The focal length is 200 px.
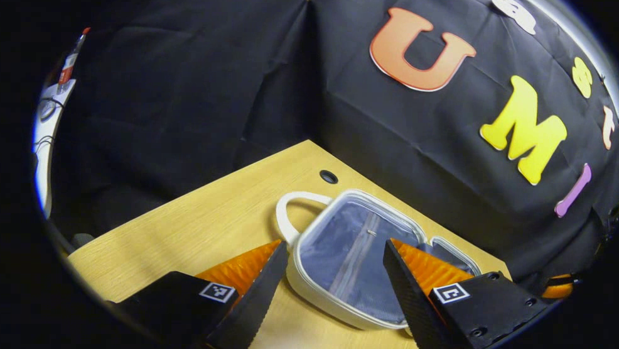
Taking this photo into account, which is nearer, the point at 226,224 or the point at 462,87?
the point at 226,224

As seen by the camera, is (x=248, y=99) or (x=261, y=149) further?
(x=261, y=149)

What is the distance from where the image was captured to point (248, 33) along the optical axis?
0.42m

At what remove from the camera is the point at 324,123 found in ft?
1.97

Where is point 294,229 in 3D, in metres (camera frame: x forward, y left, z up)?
(0.249, 0.020, -0.080)

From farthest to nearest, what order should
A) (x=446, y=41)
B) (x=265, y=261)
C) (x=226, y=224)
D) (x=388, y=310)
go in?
(x=446, y=41), (x=226, y=224), (x=388, y=310), (x=265, y=261)

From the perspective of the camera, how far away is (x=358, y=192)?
14.14 inches

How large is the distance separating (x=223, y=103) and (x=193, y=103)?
97 millimetres

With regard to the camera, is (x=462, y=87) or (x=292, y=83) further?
(x=292, y=83)

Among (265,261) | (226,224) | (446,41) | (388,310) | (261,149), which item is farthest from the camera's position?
(261,149)

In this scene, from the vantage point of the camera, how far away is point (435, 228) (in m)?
0.53

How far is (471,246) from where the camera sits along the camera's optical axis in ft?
1.74

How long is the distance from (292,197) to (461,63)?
616mm

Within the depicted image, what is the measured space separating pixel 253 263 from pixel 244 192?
9.15 inches

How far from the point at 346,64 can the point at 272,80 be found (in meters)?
0.24

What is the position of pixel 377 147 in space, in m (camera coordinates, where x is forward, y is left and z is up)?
(0.565, -0.201, 0.090)

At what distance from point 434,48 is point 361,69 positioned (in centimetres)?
24.4

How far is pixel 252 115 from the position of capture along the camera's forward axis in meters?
0.62

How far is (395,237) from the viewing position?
0.34 metres

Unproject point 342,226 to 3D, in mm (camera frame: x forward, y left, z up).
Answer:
(306, -50, -93)

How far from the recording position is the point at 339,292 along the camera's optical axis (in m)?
0.20

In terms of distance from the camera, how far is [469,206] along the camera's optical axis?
0.50m

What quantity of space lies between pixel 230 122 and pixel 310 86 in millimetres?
284
